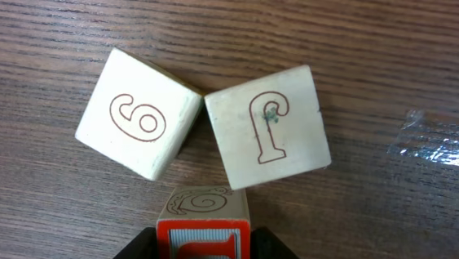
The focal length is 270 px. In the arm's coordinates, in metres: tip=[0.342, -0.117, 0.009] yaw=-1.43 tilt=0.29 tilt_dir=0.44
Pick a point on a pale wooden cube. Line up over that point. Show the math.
Pale wooden cube: pixel (203, 221)
Spot straight below the gripper: (205, 241)
Error right in the picture ~ 0.000 m
Error up in the picture ~ 0.014 m
Picture right, in the arm's axes = (cos(yaw), sin(yaw)) = (cos(-1.43), sin(-1.43)) = (0.140, -0.990)
Picture up, in the arm's axes = (-sin(yaw), cos(yaw)) = (0.990, 0.140)
Move = error right * picture right + error up * picture up = 0.000 * (0.140, -0.990) + 0.014 * (0.990, 0.140) = (0.014, 0.002) m
New position = tip + move = (0.342, -0.117) + (0.014, 0.002) = (0.356, -0.115) m
Distance to move = sqrt(0.014**2 + 0.002**2) = 0.014 m
Lined up already (within 0.02 m)? 0.014 < 0.02, so yes
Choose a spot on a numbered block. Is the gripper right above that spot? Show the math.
Numbered block: pixel (143, 106)
Spot straight below the gripper: (205, 241)
Error right in the picture ~ -0.017 m
Error up in the picture ~ 0.048 m
Picture right, in the arm's axes = (cos(yaw), sin(yaw)) = (cos(-1.43), sin(-1.43)) = (0.140, -0.990)
Picture up, in the arm's axes = (-sin(yaw), cos(yaw)) = (0.990, 0.140)
Move = error right * picture right + error up * picture up = -0.017 * (0.140, -0.990) + 0.048 * (0.990, 0.140) = (0.045, 0.024) m
New position = tip + move = (0.342, -0.117) + (0.045, 0.024) = (0.387, -0.093) m
Distance to move = sqrt(0.045**2 + 0.024**2) = 0.051 m
Lined up (within 0.02 m)? 0.051 >= 0.02, so no
